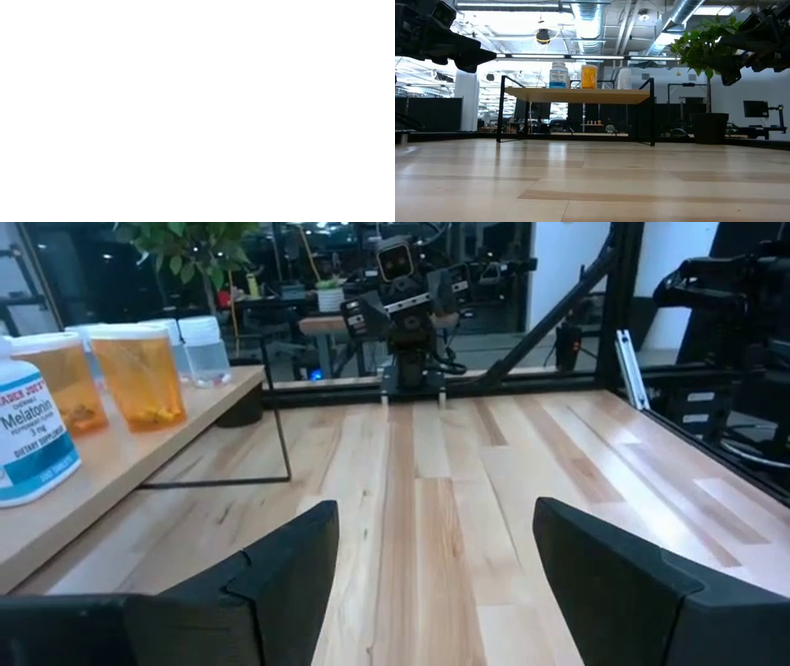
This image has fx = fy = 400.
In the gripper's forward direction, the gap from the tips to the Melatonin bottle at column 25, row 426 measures 9cm.
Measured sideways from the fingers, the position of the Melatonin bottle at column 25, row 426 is 19cm to the left.
